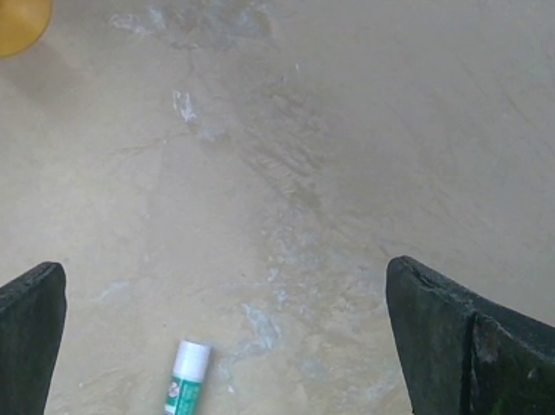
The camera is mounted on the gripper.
range to the glue stick near (193, 355) from gripper tips ... 0.217 m.
